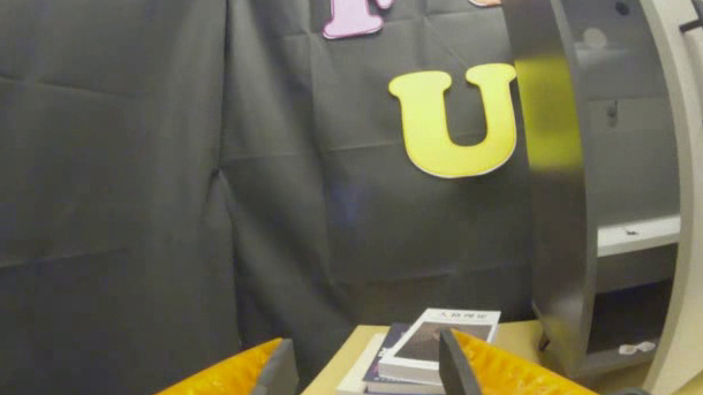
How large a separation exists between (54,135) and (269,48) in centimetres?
71.3

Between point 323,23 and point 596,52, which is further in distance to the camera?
point 323,23

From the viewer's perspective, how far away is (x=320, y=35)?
100.8cm

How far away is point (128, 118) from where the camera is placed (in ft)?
2.442

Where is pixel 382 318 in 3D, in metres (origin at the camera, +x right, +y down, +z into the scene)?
(0.088, 0.411, 1.042)

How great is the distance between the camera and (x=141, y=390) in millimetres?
665

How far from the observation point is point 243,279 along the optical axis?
1082mm

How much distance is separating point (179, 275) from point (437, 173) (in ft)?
2.406

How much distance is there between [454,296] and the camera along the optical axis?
974mm

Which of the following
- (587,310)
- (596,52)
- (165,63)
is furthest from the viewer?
(165,63)

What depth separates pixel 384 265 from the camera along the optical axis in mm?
1012

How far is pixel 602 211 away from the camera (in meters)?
0.632

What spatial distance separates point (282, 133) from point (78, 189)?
59.3 centimetres

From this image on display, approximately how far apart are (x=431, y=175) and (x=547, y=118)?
464mm

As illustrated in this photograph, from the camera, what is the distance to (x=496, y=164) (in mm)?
887

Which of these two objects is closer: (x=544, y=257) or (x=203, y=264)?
(x=544, y=257)

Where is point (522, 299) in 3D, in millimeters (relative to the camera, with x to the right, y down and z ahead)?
(472, 338, 919)

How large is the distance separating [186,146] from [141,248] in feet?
1.102

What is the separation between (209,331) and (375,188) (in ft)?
2.136

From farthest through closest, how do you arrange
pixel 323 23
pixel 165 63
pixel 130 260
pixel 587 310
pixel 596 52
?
pixel 323 23
pixel 165 63
pixel 130 260
pixel 596 52
pixel 587 310

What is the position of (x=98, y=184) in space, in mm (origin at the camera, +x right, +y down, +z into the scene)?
(-550, -15, 665)

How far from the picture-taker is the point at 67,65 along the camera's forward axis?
567mm

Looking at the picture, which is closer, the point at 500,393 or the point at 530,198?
the point at 500,393
